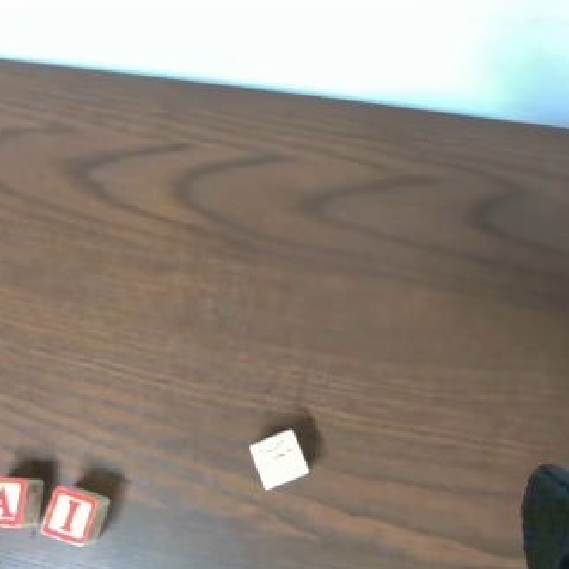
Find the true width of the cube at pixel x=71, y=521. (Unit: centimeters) It measures about 3.6 cm.
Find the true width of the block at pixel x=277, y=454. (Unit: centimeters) It measures about 3.1 cm.
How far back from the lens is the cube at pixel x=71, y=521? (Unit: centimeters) 36.0 cm, roughly.
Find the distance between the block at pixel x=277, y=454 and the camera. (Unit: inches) 14.3 in from the camera.
